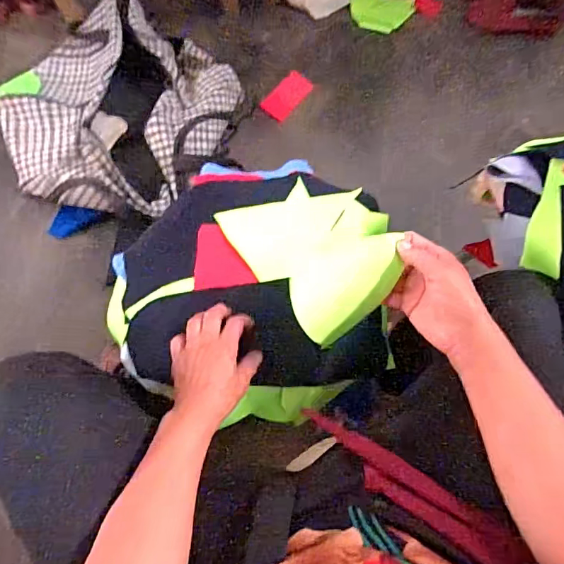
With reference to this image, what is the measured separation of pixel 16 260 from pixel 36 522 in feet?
2.225

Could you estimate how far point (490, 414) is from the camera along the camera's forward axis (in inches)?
15.36

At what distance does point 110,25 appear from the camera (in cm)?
97.9

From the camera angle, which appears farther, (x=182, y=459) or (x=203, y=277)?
(x=203, y=277)

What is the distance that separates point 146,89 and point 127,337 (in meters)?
0.614

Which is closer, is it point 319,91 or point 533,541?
point 533,541

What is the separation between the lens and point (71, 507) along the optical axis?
535mm

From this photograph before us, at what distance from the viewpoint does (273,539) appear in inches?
15.52

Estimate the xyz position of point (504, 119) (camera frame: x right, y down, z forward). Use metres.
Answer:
(0.507, -0.371, 1.032)

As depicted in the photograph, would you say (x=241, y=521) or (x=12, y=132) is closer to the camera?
(x=241, y=521)

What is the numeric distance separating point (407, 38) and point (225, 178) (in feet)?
2.543

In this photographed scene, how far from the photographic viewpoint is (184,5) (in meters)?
1.063

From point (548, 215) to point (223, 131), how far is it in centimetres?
71.3

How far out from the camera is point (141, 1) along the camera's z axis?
3.353 ft

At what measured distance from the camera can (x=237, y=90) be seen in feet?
3.310

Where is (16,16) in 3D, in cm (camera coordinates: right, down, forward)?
(-62.4, -62.5, 110.6)

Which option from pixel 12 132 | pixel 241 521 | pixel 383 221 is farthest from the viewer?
pixel 12 132

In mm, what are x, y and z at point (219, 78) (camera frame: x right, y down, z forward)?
(-136, -440, 1002)

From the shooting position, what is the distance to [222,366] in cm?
50.0

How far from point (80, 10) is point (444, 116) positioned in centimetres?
85.1

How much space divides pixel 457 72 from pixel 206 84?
592 millimetres

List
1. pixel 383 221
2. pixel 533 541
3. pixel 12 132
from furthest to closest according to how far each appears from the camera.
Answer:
1. pixel 12 132
2. pixel 383 221
3. pixel 533 541

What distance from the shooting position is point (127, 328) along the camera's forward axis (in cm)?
61.7
